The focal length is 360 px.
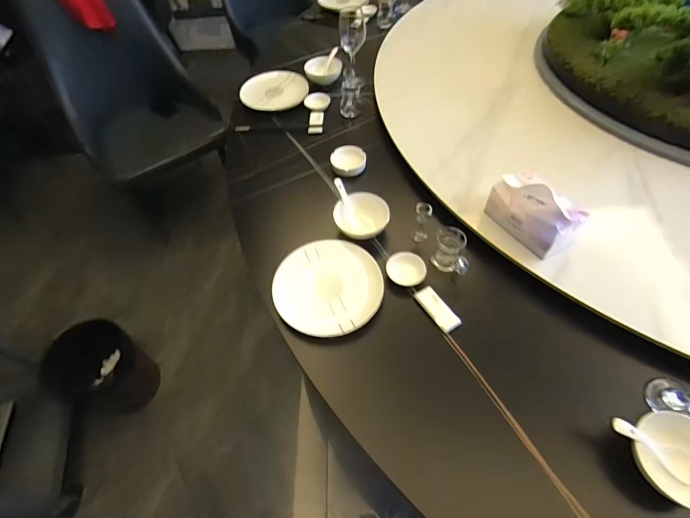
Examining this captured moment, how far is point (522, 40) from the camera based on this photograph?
1.12m

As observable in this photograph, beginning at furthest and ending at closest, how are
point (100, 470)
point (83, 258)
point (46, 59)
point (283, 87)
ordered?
point (83, 258) > point (46, 59) > point (100, 470) > point (283, 87)

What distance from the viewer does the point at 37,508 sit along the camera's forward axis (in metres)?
1.09

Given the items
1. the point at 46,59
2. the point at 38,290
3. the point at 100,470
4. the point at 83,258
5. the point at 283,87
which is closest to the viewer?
the point at 283,87

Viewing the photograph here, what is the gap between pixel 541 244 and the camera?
651 millimetres

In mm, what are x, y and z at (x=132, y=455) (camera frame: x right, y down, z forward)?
(-727, 673, 1230)

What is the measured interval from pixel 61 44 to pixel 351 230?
4.646ft

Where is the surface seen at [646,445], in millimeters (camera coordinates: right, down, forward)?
(402, 249, 480)

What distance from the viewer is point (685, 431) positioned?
0.50m

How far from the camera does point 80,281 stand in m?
1.87

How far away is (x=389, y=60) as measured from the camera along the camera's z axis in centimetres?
111.1

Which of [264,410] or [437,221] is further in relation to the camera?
[264,410]

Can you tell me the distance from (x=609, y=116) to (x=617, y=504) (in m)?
0.83

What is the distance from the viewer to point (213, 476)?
4.018 ft

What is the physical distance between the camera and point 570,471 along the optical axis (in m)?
0.58

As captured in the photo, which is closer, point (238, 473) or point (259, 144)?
point (259, 144)

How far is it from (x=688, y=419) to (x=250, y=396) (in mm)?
1218

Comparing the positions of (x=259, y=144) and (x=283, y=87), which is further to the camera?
(x=283, y=87)

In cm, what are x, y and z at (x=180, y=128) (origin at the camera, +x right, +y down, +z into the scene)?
(-74.6, -59.2, 162.6)

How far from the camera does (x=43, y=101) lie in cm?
185.7

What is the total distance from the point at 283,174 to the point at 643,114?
2.753 feet

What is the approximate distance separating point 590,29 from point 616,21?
0.25 m

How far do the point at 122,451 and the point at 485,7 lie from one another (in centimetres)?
205.8
